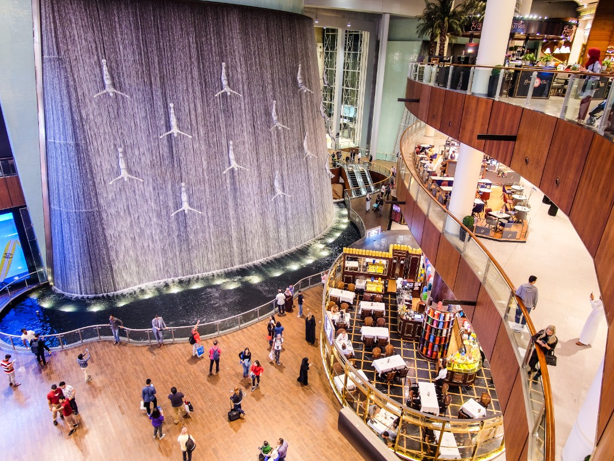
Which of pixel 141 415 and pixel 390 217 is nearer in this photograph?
pixel 141 415

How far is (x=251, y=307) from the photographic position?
14867 millimetres

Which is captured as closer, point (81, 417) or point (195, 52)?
point (81, 417)

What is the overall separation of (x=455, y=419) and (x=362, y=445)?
879 cm

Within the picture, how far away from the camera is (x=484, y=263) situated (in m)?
8.31

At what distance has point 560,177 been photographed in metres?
6.75

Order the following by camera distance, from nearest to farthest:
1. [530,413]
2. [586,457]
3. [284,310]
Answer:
[586,457] → [530,413] → [284,310]

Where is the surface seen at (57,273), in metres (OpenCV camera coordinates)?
(-9.19, 1.59, 15.39)

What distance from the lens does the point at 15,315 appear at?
46.1 ft

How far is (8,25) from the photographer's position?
12.8 m

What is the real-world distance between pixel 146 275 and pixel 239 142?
20.3 feet

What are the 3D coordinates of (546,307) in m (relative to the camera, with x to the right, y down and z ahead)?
(4.71, 1.51, 7.90)

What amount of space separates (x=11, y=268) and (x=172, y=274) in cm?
578

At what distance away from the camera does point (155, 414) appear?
30.0ft

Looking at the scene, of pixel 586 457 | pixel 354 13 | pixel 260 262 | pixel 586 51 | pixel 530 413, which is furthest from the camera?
pixel 354 13

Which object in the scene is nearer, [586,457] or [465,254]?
[586,457]

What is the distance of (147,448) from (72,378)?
3436mm

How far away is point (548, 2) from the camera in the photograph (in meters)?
26.1

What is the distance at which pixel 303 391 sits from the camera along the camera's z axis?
11023 mm

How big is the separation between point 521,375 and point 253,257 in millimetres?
13009

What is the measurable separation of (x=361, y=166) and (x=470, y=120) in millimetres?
17970

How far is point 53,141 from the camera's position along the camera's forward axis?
45.4 ft

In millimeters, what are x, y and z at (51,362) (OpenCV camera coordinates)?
(-7134, 3676, 11677)
